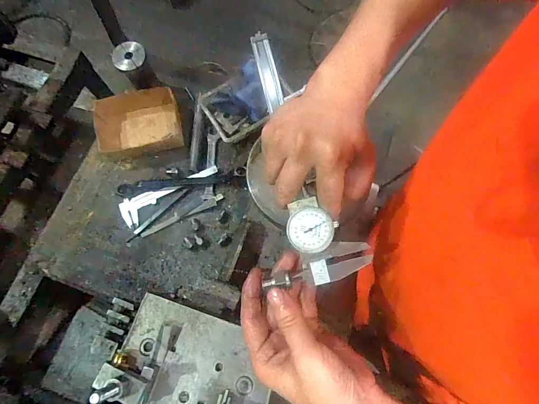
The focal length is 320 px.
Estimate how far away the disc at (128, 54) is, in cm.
62.5
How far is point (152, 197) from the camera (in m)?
0.635
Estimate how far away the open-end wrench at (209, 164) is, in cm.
65.8
